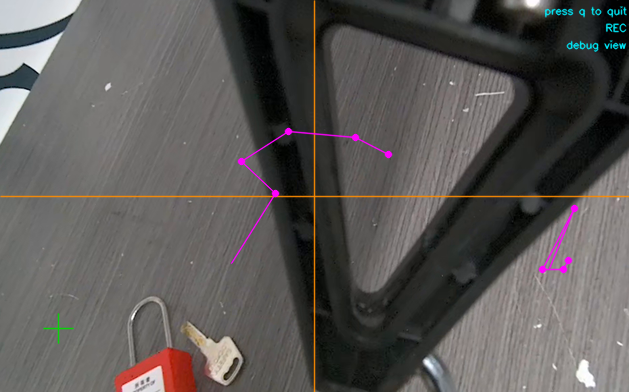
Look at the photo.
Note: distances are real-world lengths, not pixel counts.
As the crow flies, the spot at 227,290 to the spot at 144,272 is 7 cm.
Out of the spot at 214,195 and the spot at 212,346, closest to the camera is the spot at 212,346.
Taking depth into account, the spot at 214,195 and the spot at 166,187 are 5 cm apart.
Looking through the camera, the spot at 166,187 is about 35 cm away.
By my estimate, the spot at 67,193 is 40 cm from the camera.
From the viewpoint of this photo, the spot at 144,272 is 33 cm away.
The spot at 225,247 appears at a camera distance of 30 cm.
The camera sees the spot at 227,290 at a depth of 29 cm.
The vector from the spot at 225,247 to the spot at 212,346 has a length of 6 cm.
